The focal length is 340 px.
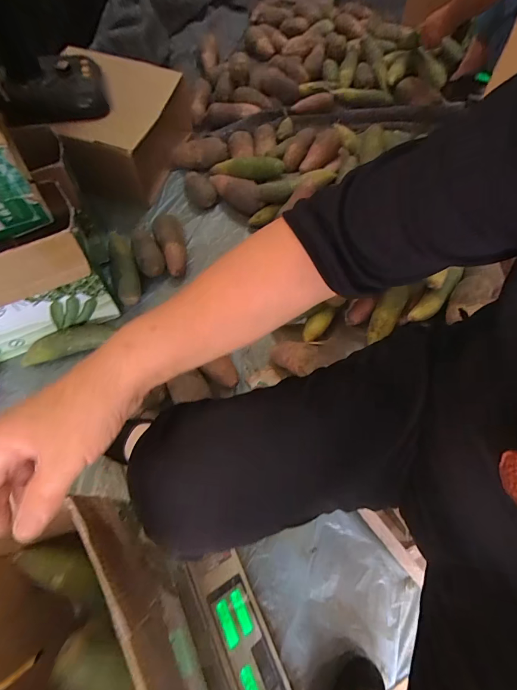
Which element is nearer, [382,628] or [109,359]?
[109,359]

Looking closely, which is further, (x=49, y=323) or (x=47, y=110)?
(x=47, y=110)

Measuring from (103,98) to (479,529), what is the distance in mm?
1177

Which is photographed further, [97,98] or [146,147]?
[146,147]

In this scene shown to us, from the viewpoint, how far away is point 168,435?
0.28 meters

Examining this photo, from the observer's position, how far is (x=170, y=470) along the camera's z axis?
0.879 ft

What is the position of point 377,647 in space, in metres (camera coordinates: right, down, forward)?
(0.190, 0.481, 0.536)

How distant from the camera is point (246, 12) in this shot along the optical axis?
1.50 m

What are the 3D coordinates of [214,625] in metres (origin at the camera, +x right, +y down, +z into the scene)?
(-0.062, 0.401, 0.481)

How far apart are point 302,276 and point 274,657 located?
589 millimetres

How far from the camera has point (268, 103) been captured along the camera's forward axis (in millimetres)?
1110

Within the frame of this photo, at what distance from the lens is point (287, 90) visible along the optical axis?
115.5cm

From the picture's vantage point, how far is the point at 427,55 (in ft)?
3.89

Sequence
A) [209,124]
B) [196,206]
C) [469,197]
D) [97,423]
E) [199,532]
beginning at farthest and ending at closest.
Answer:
1. [209,124]
2. [196,206]
3. [199,532]
4. [97,423]
5. [469,197]

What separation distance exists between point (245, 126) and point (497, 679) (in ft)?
4.21

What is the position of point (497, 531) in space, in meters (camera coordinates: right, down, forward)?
(0.181, 0.141, 0.255)

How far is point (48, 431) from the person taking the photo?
19.9 centimetres

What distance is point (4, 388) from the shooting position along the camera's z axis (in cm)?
70.6

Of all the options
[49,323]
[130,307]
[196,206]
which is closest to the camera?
[49,323]

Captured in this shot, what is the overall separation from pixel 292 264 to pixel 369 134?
97.7 centimetres

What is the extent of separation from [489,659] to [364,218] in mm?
362

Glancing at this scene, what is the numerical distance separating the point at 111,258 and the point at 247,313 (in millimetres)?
728

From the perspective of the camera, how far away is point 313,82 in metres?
1.15
